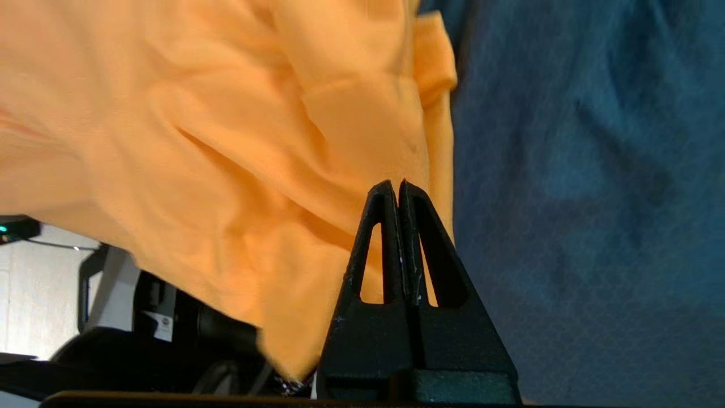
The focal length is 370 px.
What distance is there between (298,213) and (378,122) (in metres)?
0.054

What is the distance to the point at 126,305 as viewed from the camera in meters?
0.618

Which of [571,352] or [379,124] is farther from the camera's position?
[571,352]

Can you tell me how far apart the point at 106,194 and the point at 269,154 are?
8.0 centimetres

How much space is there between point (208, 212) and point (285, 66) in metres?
0.069

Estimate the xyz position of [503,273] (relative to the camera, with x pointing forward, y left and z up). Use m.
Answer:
(0.174, -0.067, -0.032)

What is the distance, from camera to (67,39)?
0.524 feet

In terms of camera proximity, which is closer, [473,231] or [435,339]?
[435,339]

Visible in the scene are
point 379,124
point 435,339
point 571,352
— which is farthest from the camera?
point 571,352

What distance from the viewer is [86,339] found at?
0.413 metres

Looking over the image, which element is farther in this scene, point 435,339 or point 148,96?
point 148,96

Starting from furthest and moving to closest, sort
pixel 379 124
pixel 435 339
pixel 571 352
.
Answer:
pixel 571 352 → pixel 379 124 → pixel 435 339

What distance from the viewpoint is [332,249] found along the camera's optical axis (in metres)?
0.146

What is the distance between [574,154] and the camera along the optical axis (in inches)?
5.90

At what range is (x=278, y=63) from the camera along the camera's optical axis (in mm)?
143

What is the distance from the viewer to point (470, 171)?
158 millimetres

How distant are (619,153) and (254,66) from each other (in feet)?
0.496

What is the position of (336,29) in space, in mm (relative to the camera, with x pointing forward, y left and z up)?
(123, 9, 60)

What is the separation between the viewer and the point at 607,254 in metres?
0.158

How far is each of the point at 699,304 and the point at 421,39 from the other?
168 mm

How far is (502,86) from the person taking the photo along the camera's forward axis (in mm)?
143

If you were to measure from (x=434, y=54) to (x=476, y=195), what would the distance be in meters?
0.062

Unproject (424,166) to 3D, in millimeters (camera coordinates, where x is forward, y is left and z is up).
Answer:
(130, -22, 15)
